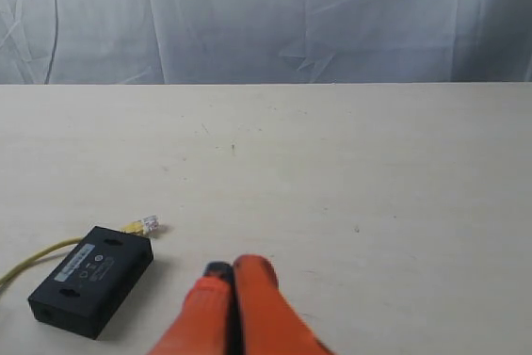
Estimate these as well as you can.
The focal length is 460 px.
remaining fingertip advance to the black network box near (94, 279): 19.7 centimetres
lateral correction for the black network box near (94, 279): left
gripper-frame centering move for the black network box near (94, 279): left: 10.0 centimetres, down: 12.2 centimetres
